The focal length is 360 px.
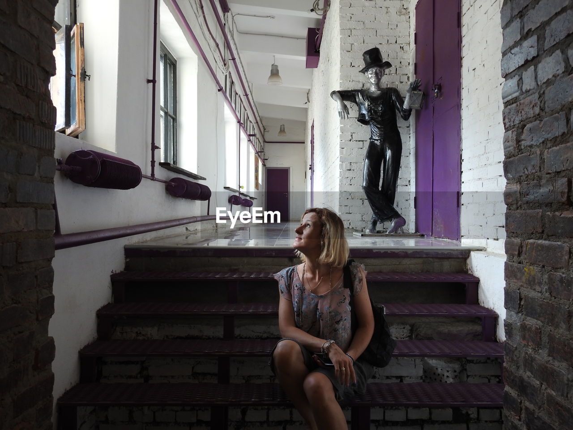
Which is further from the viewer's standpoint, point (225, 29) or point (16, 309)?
point (225, 29)

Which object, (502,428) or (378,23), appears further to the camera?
(378,23)

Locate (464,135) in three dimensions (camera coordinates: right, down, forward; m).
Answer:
(1.49, -0.66, 3.03)

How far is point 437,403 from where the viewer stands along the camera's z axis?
1634 mm

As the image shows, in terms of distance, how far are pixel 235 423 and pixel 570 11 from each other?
7.03ft

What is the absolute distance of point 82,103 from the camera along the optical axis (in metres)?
2.20

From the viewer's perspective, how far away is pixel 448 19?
3461 millimetres

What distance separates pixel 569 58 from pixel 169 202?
320 cm

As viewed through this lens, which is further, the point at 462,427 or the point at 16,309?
the point at 462,427

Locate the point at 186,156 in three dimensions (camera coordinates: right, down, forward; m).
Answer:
(-1.22, -0.71, 4.45)

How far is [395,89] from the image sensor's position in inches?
159

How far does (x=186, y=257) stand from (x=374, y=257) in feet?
4.21

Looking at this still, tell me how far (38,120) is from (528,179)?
1.72 meters

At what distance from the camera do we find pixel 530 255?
132 centimetres

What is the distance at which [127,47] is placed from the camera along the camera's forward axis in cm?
258

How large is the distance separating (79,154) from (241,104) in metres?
6.96

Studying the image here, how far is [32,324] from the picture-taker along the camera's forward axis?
1204mm

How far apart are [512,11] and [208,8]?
459 centimetres

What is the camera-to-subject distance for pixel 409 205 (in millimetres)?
4613

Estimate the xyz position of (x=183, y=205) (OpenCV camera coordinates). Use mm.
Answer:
(-1145, -102, 4047)

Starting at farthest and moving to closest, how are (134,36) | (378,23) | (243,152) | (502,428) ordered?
(243,152)
(378,23)
(134,36)
(502,428)

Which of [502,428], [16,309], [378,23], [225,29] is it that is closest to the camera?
[16,309]

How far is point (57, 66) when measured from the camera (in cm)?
216
